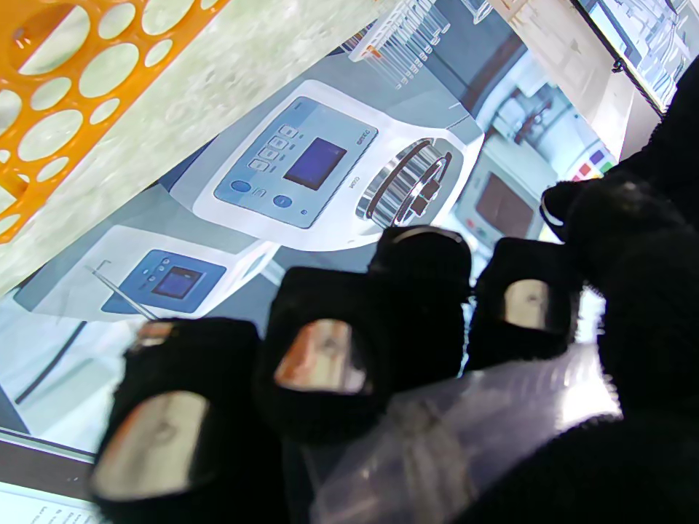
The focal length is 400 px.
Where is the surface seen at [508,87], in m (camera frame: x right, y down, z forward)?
(0.470, -0.514, 1.131)

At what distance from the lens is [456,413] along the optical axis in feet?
0.216

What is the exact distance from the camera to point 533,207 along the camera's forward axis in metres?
1.033

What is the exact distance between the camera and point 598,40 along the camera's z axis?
1322 millimetres

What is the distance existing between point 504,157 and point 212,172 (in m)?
0.768

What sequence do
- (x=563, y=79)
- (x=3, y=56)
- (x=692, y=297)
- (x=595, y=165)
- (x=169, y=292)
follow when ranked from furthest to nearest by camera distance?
(x=563, y=79) > (x=595, y=165) > (x=169, y=292) > (x=3, y=56) > (x=692, y=297)

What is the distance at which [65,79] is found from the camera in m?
0.159

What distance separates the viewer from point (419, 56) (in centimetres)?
104.9

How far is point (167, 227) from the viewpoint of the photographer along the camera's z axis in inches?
24.09

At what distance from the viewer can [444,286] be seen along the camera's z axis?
78mm

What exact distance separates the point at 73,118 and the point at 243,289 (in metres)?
0.460

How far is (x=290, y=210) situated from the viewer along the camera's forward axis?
2.313 ft

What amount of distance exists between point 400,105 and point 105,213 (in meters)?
0.702

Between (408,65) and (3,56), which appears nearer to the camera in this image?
(3,56)

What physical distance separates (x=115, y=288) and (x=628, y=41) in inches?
71.14

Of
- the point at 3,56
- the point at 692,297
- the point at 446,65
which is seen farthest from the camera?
the point at 446,65

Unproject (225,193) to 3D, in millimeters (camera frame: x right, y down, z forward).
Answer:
(-198, -111, 667)

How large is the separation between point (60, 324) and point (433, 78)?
965mm

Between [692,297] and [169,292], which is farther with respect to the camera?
[169,292]

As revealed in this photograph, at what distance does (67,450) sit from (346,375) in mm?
572

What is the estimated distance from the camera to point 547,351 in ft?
0.237

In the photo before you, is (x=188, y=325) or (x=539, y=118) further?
(x=539, y=118)

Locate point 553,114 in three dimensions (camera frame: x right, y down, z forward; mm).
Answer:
(627, -453, 1163)
